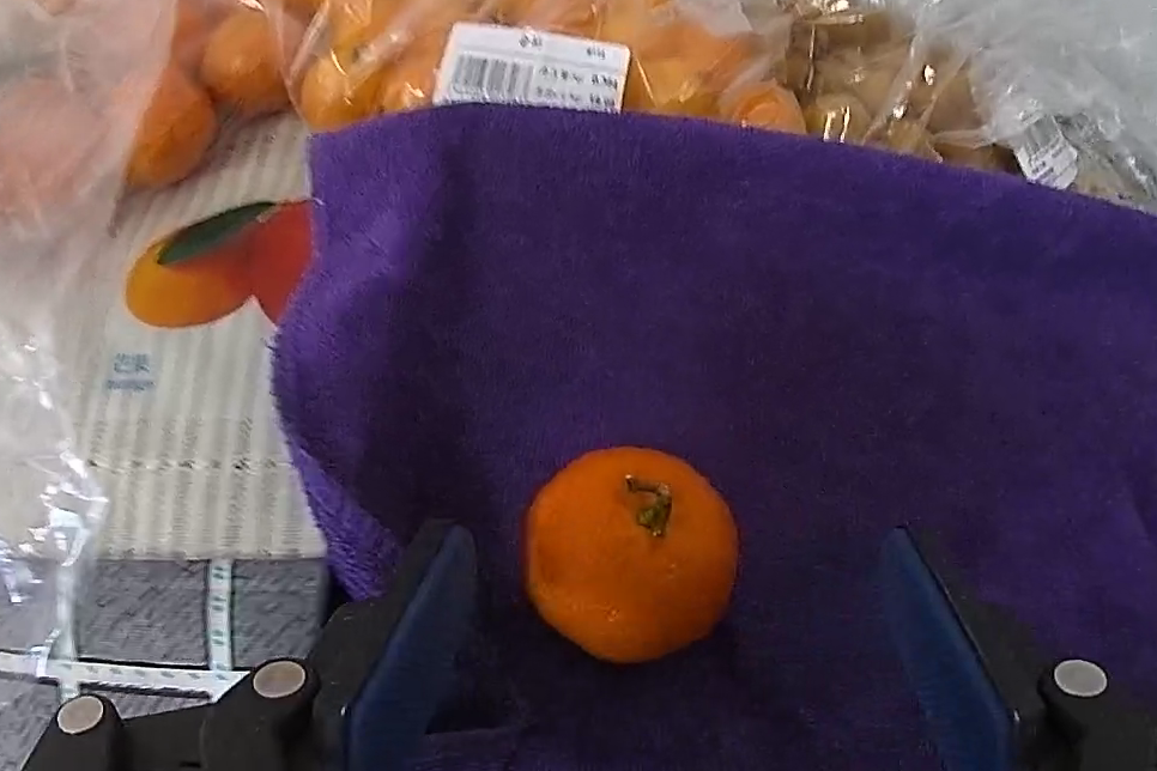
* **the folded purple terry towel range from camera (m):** 0.198
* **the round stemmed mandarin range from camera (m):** 0.126
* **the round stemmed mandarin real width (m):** 0.040
